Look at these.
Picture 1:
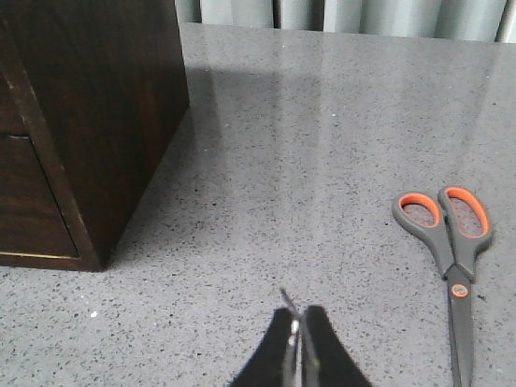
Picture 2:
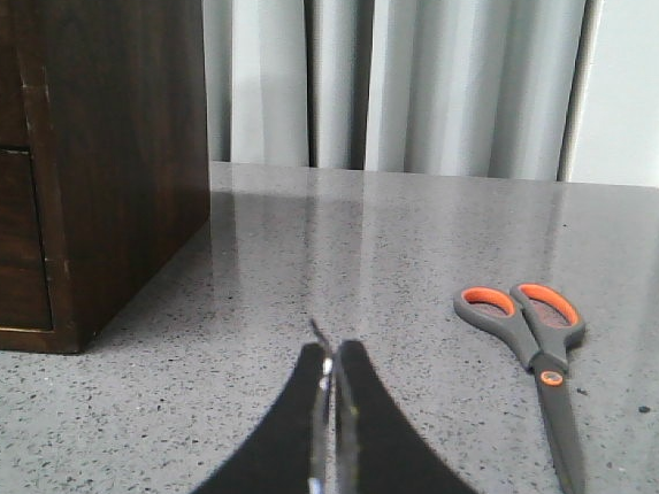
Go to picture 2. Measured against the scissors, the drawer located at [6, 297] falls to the left in the image.
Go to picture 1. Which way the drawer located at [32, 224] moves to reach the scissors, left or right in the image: right.
